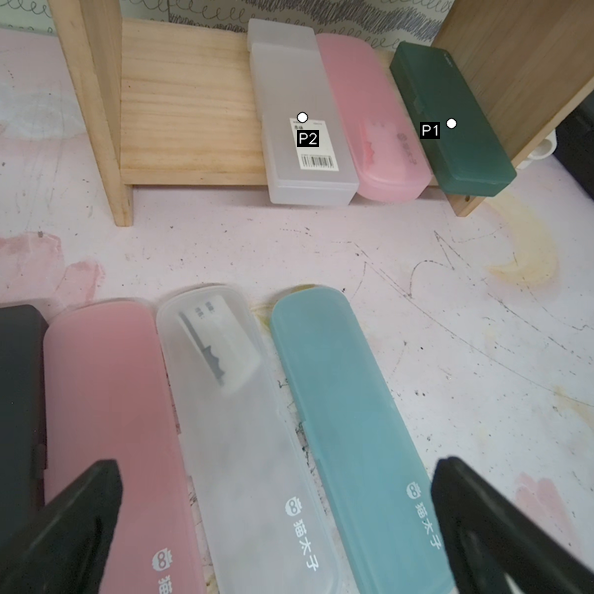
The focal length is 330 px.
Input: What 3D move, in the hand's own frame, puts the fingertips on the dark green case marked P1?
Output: 176 mm right; 76 mm up; 309 mm forward.
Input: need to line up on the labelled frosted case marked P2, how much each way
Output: 22 mm right; 81 mm up.
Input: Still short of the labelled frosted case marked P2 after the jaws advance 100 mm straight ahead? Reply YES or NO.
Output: YES.
